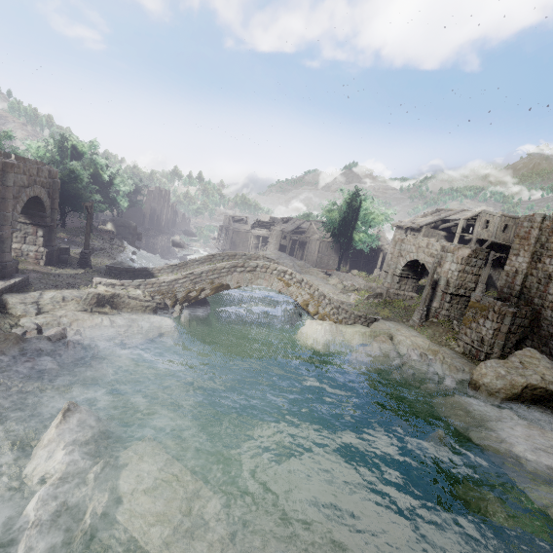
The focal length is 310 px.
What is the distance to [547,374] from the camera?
49.6 feet

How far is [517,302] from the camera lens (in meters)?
20.2

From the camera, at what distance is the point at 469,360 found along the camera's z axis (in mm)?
19413

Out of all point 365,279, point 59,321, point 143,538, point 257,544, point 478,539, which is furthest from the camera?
point 365,279

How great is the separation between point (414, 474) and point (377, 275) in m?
36.0

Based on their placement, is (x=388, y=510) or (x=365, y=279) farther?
(x=365, y=279)

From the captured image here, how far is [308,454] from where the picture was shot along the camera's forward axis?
37.0 ft

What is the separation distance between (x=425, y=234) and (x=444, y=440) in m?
29.7

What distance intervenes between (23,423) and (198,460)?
16.6 ft

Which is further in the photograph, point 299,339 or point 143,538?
point 299,339

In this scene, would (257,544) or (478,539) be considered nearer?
(257,544)

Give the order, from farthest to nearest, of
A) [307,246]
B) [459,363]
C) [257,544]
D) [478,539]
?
[307,246], [459,363], [478,539], [257,544]

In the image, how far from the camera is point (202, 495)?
8399 mm

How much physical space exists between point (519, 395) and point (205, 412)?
14324 millimetres

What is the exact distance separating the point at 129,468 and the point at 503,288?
2304cm

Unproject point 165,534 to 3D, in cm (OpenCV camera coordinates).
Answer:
(-259, 596, 723)

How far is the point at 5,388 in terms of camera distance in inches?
367

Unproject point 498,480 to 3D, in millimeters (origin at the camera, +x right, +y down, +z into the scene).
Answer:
(7618, 7006, 11152)

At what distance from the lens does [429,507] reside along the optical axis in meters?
9.80

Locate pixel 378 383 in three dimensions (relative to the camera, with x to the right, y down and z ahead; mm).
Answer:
(5415, 5710, 17041)

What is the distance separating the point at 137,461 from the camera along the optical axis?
8.76 m

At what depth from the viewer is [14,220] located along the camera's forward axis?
15535 mm

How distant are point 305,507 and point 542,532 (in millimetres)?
6881
